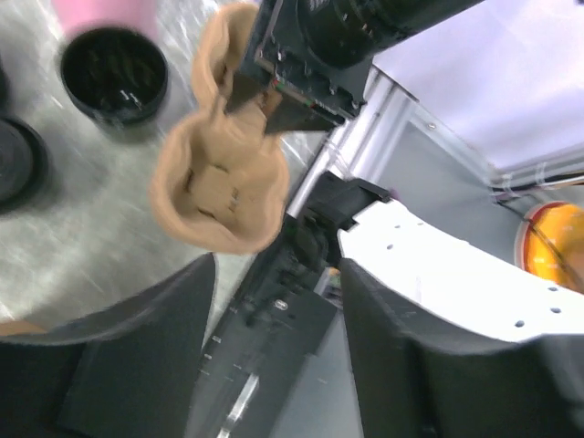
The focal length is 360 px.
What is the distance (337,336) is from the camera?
1.508ft

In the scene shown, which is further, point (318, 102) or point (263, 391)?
point (263, 391)

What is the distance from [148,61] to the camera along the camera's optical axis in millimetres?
347

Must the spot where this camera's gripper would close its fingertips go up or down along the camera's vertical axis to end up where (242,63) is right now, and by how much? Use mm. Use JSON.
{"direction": "up", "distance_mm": 115}

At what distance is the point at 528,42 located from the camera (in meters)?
0.401

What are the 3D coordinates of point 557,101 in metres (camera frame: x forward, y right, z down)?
(0.444, 0.336, -0.150)

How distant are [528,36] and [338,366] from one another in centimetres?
44.6

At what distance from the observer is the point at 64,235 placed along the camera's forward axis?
1.231 feet

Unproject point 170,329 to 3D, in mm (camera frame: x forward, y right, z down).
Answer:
(94, -32, 29)

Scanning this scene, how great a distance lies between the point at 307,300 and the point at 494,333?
10.30 inches

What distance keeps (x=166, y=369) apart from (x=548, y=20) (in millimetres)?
482

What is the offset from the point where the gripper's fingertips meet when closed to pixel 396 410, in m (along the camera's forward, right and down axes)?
(-0.079, 0.027, 0.020)

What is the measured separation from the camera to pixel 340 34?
0.196 metres

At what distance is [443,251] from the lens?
257mm

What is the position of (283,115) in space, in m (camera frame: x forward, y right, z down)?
(0.287, -0.006, -0.085)

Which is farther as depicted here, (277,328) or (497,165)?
(497,165)

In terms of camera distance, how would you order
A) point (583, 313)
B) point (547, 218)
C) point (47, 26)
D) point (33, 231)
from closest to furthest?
point (583, 313)
point (33, 231)
point (47, 26)
point (547, 218)

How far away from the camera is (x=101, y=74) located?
0.358 metres

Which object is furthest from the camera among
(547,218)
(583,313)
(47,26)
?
(547,218)

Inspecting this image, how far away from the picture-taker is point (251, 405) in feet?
1.345

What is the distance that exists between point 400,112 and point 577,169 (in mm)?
251

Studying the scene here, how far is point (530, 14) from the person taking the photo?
37.6 centimetres

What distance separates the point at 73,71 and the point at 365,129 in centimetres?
36.8

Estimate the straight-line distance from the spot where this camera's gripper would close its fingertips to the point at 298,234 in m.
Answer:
0.208

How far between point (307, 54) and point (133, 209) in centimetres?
27.8

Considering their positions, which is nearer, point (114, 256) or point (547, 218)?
point (114, 256)

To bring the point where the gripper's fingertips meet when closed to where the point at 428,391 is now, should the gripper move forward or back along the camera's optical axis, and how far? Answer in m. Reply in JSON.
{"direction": "back", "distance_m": 0.094}
